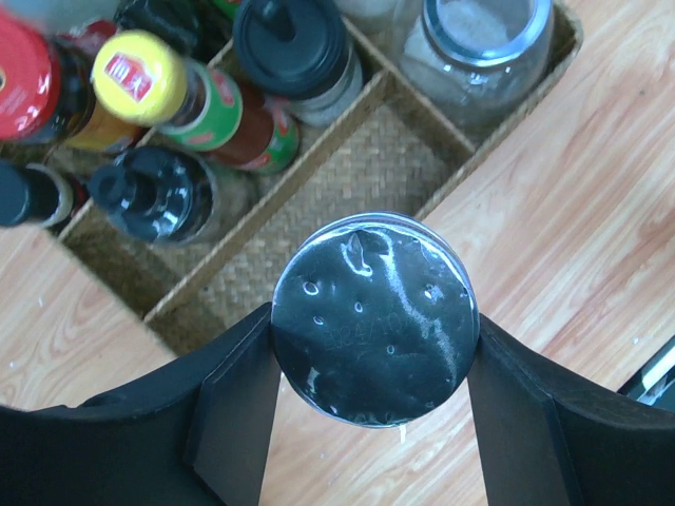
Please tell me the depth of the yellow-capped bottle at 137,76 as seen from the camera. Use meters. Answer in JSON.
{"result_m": 0.178}
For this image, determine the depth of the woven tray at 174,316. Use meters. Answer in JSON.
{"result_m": 0.370}
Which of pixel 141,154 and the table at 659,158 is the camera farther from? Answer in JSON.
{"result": "table at 659,158"}
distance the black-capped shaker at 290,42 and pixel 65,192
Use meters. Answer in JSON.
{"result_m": 0.185}
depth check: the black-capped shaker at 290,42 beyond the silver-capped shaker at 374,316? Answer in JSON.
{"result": true}
